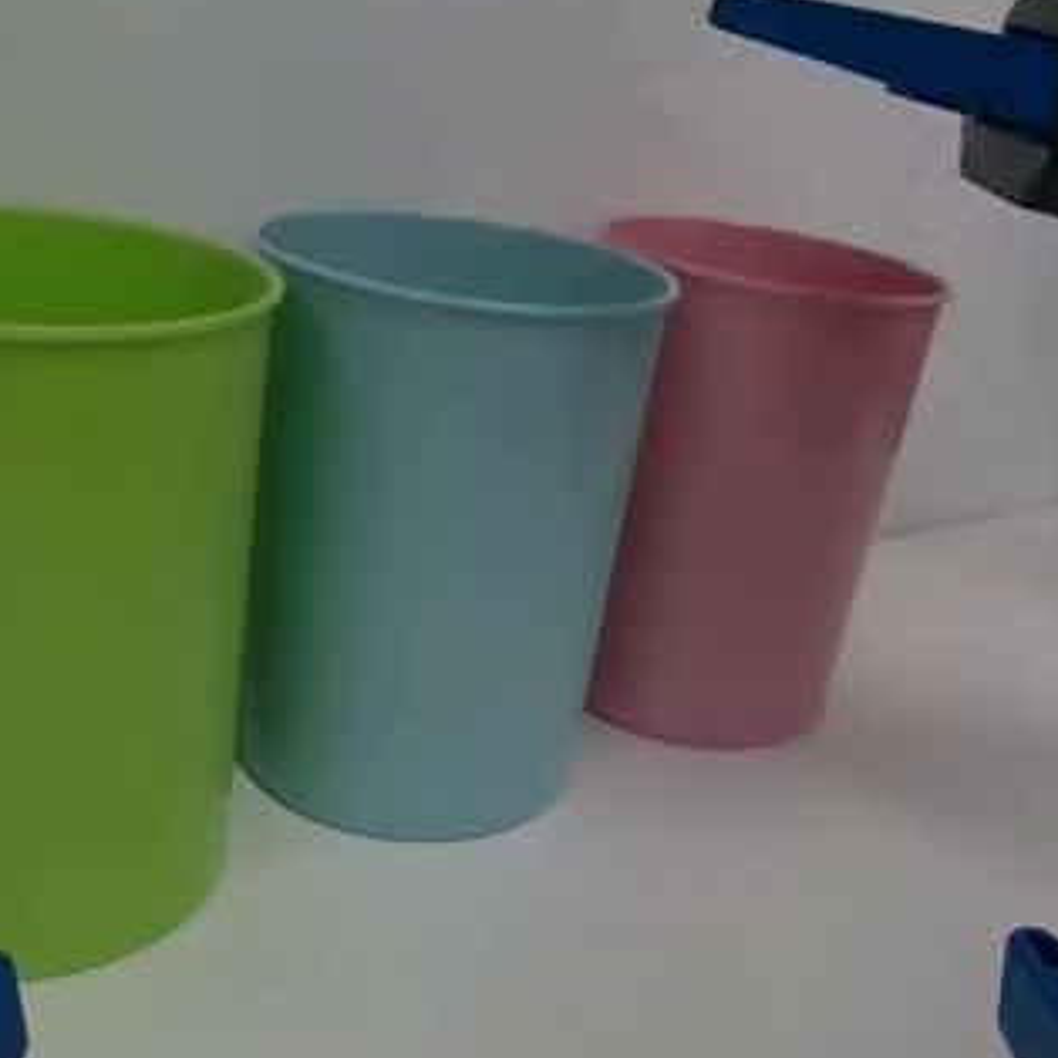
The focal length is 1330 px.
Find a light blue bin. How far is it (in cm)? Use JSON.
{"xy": [446, 459], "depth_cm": 44.9}
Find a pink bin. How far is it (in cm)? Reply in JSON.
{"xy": [780, 409], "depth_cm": 54.3}
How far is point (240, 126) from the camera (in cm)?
53.6
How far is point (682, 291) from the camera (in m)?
0.528
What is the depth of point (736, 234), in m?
0.654
